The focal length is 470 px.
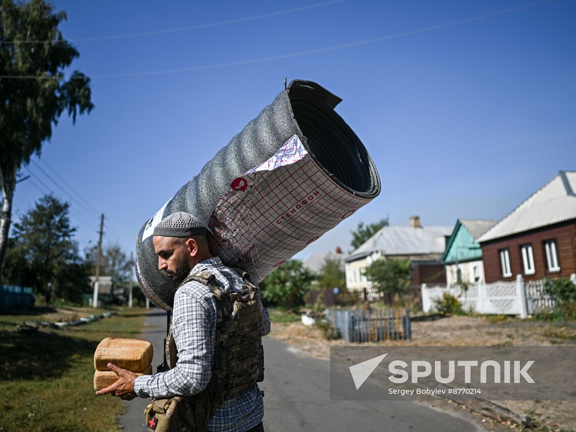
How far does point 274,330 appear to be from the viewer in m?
21.5

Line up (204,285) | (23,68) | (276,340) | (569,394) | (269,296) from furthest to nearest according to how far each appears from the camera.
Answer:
(269,296)
(23,68)
(276,340)
(569,394)
(204,285)

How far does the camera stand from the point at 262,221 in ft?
8.10

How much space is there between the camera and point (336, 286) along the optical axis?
45840 mm

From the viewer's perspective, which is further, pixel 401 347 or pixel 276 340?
pixel 276 340

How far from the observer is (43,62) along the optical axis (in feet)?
78.4

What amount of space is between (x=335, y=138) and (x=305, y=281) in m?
25.5

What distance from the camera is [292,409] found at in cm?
694

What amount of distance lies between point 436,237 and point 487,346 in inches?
1358

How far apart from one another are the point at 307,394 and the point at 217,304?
6.29 m

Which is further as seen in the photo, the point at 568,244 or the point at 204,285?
the point at 568,244

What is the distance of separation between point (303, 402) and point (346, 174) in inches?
221

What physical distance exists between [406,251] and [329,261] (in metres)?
22.7

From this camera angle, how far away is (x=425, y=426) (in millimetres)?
5918

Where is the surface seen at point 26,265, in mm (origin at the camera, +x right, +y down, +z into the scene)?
(-23904, 4517, 43695)

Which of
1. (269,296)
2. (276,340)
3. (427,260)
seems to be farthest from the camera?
(427,260)

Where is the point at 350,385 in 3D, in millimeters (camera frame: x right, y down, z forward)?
(1160, 3142, 8619)

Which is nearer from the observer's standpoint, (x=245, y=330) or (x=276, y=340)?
(x=245, y=330)

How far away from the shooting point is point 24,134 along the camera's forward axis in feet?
75.9

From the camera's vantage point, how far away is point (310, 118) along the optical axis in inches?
111

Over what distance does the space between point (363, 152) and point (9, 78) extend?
24.1 m

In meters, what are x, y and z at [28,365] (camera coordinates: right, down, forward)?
(-4.77, 2.75, 8.78)

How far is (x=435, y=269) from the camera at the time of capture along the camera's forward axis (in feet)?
120
